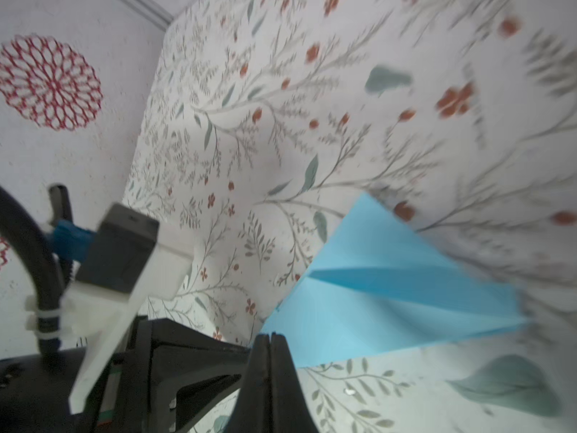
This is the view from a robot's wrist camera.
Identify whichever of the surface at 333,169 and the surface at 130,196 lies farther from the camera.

In terms of distance to the camera, between the surface at 333,169 and the surface at 130,196 the larger belongs to the surface at 130,196.

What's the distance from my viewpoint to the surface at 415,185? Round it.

The distance from the camera to the surface at 415,185 comes out to 14 cm.

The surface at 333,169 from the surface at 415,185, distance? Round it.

In the real scene, the surface at 333,169 and the surface at 415,185 are separated by 6 cm, point to point.

